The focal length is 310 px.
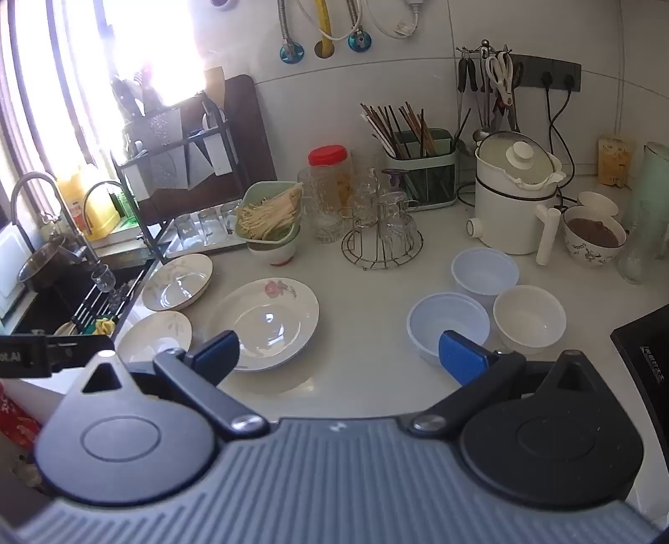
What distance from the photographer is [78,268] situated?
2.722 feet

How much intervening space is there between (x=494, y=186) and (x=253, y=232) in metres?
0.47

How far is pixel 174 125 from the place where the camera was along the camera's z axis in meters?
0.53

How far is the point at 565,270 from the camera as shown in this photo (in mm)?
481

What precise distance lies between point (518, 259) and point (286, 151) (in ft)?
1.94

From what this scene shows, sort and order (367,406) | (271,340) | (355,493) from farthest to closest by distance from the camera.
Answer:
(271,340) > (367,406) > (355,493)

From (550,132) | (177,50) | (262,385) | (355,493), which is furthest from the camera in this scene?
(550,132)

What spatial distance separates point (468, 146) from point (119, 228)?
1.13 m

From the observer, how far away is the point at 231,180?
0.69m

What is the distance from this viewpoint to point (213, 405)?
0.06m

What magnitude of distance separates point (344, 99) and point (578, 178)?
766mm

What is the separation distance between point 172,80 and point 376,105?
525mm

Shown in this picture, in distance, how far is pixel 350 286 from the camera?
1.854 ft

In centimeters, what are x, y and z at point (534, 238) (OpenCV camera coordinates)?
(38.3, -6.1, 50.4)

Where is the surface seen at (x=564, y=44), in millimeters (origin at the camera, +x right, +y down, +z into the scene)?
(622, -608, 485)

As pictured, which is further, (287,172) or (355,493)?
(287,172)

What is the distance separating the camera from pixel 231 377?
450 mm

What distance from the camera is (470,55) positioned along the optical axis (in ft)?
1.71

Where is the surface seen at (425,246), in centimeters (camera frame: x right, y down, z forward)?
(18.6, -5.2, 61.5)

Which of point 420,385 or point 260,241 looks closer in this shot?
point 420,385

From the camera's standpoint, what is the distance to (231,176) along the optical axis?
680 mm

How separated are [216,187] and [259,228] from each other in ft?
0.70

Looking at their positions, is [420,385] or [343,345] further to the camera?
[343,345]
